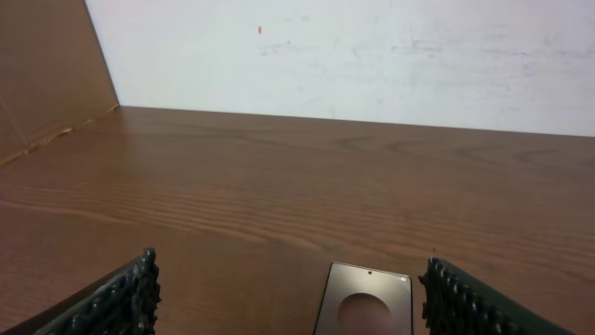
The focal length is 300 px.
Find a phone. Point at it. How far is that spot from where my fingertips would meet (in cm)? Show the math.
Where the fingertips would meet: pixel (296, 275), depth ≈ 9.5 cm
Phone: pixel (365, 298), depth ≈ 27.1 cm
Ahead = object depth − fingertip depth = 27.1 − 9.5 = 17.6 cm
Right of the fingertips ≈ 6.0 cm
Down from the fingertips ≈ 8.3 cm
Total distance = √(ahead² + right² + down²) = √(17.6² + 6.0² + 8.3²) = 20.4 cm
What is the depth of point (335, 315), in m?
0.258
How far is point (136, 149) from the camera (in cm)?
51.4
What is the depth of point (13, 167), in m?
0.465
